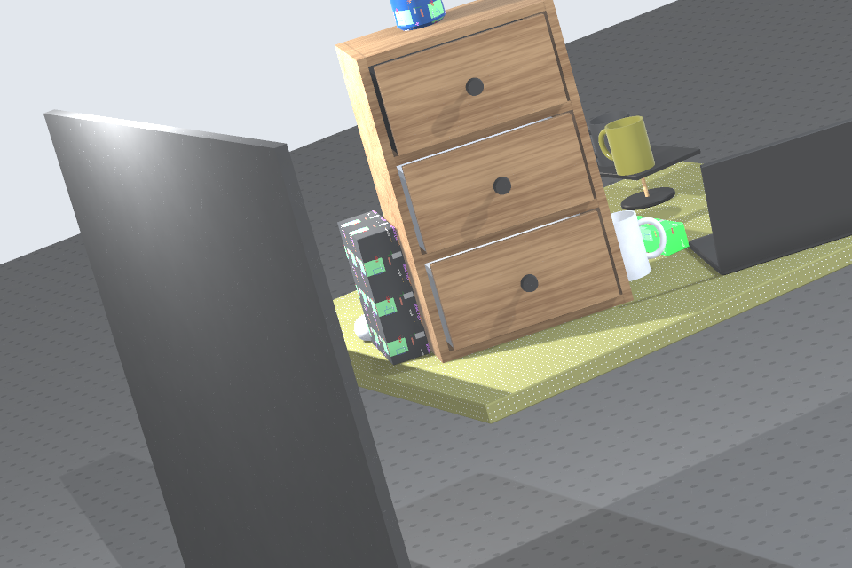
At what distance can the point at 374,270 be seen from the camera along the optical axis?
5091 millimetres

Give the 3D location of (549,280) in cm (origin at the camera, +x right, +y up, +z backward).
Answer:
(18.9, 0.5, -506.3)

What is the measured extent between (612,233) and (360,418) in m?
0.61

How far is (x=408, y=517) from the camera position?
6.49 m

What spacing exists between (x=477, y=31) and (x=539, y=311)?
442 mm

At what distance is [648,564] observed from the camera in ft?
19.30

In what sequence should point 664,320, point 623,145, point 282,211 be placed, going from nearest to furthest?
point 282,211
point 664,320
point 623,145

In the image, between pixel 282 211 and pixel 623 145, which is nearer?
pixel 282 211

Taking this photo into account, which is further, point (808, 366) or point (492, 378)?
point (808, 366)

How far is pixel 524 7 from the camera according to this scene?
4.98 metres

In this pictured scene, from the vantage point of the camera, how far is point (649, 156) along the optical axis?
5564 mm

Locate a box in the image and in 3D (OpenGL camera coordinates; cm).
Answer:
(384, 287), at (-6.4, -0.5, -510.0)

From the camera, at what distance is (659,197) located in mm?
5636

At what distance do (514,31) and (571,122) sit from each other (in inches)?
6.63

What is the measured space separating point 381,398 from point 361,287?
2137 mm

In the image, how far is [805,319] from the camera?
7.01 m

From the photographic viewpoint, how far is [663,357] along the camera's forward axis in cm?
703.6

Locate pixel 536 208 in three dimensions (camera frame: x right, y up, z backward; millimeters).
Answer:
(168, 115, -5036)
